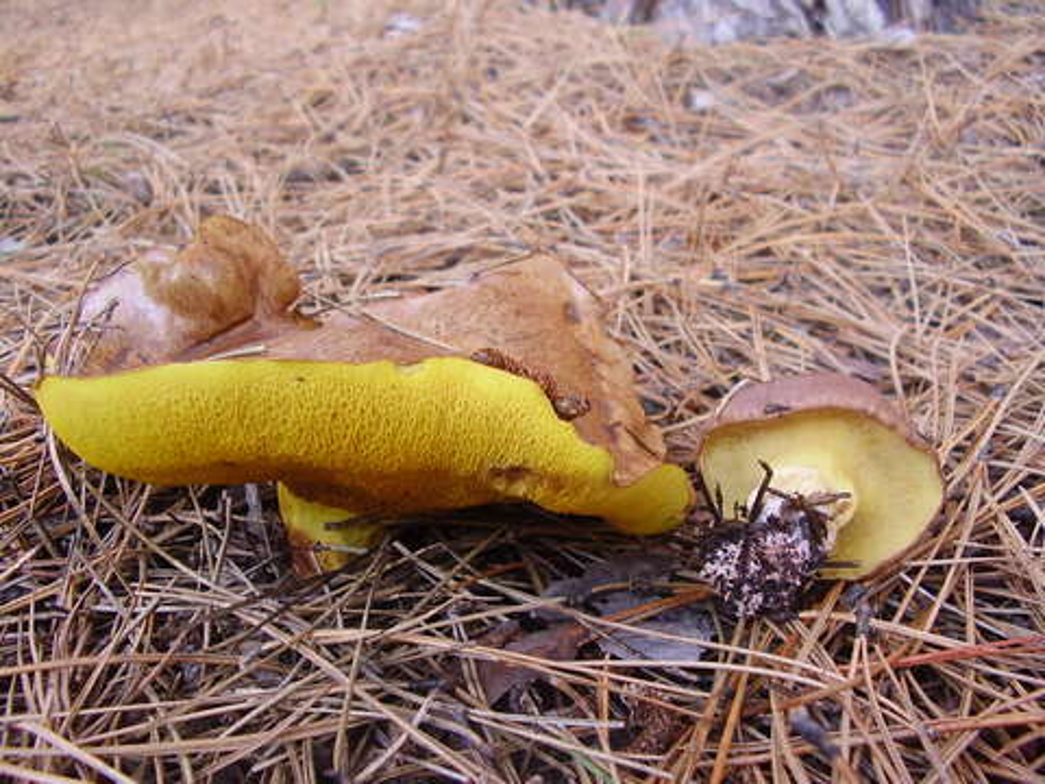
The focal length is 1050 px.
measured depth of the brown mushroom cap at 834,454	23.3 centimetres
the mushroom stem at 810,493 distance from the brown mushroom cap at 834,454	1.1 centimetres
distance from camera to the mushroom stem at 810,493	22.9 centimetres
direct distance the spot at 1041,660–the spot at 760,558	6.0 centimetres
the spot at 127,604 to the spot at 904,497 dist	17.1 centimetres
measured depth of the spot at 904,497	23.2 centimetres
